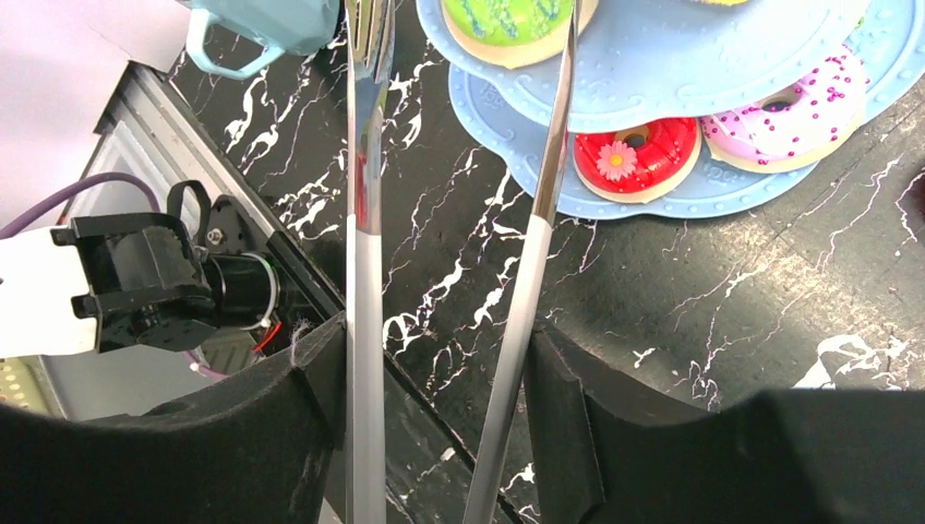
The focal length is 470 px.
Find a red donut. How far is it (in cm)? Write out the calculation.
Position in the image: (634, 163)
Edges: (578, 174), (698, 153)
Apparent size = sqrt((698 - 578)^2 + (174 - 153)^2) = 122 px
Real size ≈ 6.3 cm
Distance from the camera = focal length * real size / apparent size = 470 * 6.3 / 122 = 24.3 cm
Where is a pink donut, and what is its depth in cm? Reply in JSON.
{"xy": [779, 133], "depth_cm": 21.9}
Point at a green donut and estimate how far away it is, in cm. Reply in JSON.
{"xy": [502, 22], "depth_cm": 18.2}
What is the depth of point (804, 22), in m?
0.161
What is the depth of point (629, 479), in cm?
5.7
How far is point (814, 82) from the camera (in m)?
0.216
